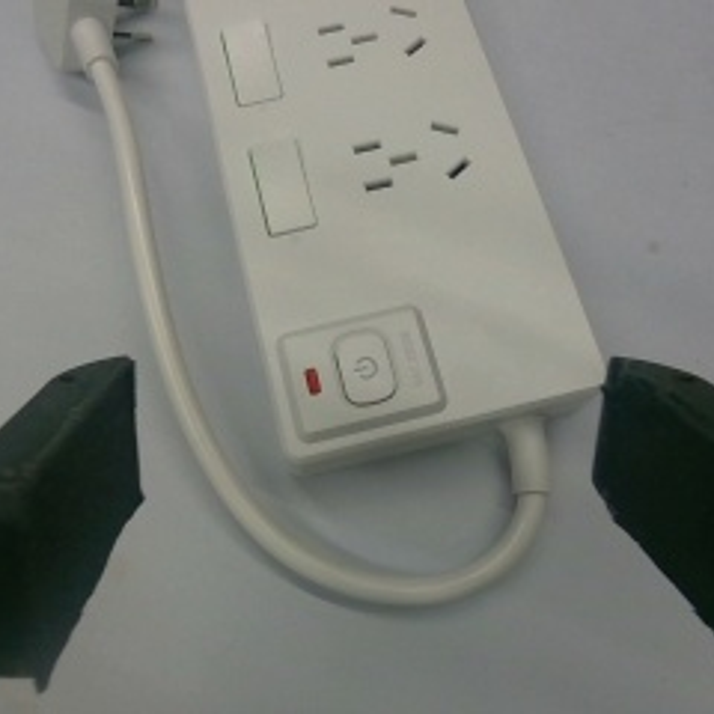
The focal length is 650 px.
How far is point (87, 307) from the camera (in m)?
0.199
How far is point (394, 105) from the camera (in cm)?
18.6
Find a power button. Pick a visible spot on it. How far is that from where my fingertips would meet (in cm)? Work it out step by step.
Where the fingertips would meet: at (359, 394), depth ≈ 11.2 cm
Power button: at (361, 370), depth ≈ 16.2 cm
Ahead = object depth - fingertip depth = 16.2 - 11.2 = 5.0 cm
Right of the fingertips ≈ 0.4 cm
Down from the fingertips ≈ -0.3 cm
Total distance = √(ahead² + right² + down²) = √(5.0² + 0.4² + (-0.3)²) = 5.0 cm
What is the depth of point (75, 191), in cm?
21.1
